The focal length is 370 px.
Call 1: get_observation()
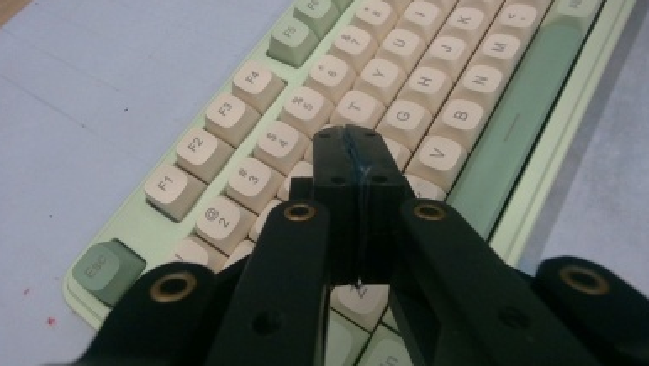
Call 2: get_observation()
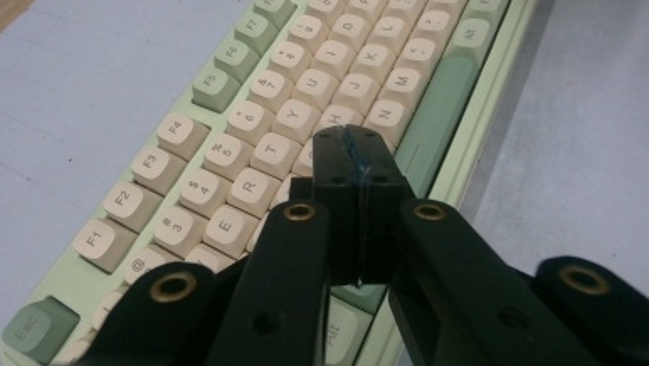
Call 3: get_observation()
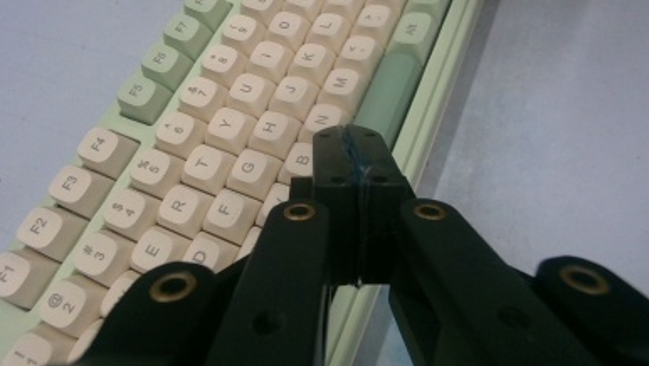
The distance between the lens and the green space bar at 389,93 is 14.5 centimeters.
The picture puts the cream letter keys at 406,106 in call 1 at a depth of 14.4 centimeters.
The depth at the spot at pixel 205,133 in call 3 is 15.3 centimeters.
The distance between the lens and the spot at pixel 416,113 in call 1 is 14.1 centimeters.
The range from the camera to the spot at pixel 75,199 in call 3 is 14.2 centimeters.
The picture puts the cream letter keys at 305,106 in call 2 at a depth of 16.3 centimeters.
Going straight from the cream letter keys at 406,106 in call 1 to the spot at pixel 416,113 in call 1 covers 0.5 centimeters.
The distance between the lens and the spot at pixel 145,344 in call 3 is 5.1 centimeters.
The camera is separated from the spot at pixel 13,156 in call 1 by 21.9 centimeters.
